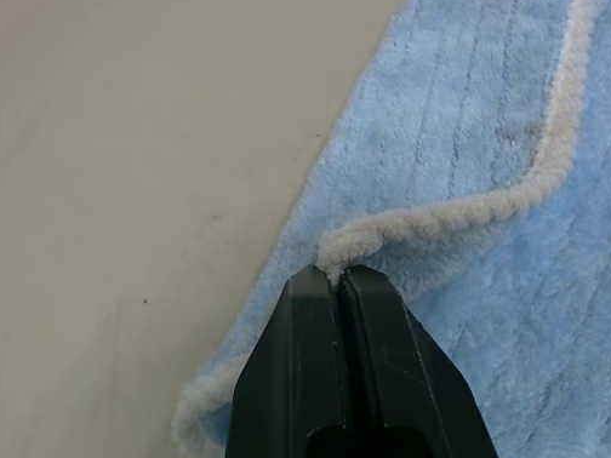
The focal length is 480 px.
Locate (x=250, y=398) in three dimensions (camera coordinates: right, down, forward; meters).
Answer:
(-0.007, 0.022, 0.062)

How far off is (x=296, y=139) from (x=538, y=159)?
2.93 inches

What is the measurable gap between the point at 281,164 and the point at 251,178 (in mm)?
11

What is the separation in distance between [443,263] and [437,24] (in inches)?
3.66

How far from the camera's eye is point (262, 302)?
0.123 m

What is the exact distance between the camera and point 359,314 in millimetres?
73

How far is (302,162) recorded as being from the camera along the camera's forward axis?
155mm

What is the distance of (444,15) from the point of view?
160mm

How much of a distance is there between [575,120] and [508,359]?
66 millimetres

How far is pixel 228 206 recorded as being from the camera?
15.5 cm

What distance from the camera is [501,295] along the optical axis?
10.5cm

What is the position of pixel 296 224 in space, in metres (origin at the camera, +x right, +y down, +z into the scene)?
(-0.003, -0.001, 0.132)

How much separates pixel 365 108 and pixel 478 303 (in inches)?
2.82

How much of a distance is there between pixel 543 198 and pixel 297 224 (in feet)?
0.200

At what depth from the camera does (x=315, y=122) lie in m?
0.162

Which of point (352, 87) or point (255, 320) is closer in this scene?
point (255, 320)

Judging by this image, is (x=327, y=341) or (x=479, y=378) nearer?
(x=327, y=341)

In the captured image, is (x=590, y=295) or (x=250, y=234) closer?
(x=590, y=295)

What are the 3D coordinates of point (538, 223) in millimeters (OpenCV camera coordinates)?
(53, -1, 110)

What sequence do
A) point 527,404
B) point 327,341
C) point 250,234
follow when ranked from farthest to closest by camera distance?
point 250,234, point 527,404, point 327,341

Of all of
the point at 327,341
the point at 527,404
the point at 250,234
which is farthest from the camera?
the point at 250,234

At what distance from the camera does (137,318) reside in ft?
0.479

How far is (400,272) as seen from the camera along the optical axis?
0.104 metres
